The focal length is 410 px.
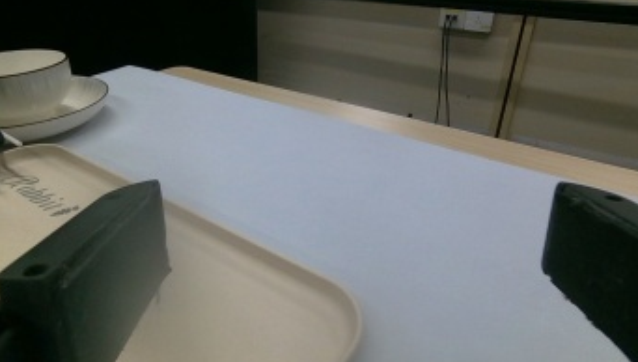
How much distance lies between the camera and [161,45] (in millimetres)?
1187

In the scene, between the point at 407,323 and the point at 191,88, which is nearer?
the point at 407,323

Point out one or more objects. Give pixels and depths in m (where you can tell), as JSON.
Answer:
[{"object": "plate", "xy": [75, 101]}, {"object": "tray", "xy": [230, 301], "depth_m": 0.239}]

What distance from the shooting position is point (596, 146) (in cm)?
134.7

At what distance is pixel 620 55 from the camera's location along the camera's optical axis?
3.951ft

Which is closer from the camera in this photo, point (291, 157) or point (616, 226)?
point (616, 226)

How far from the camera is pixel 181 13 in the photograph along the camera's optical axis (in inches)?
47.93

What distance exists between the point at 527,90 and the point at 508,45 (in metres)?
0.17

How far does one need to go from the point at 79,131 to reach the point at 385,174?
34.1cm

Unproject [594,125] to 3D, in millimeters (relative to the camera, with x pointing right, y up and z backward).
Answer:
(905, 182, -1326)

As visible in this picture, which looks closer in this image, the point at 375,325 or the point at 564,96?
the point at 375,325

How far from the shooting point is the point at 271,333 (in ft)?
0.73

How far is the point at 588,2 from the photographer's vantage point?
917 millimetres

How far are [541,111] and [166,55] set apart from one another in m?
1.25

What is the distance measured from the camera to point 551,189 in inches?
13.82

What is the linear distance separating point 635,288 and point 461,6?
1173 millimetres

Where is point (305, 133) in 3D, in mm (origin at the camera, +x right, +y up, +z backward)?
(-16, 53, -447)

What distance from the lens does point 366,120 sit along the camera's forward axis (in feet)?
1.75
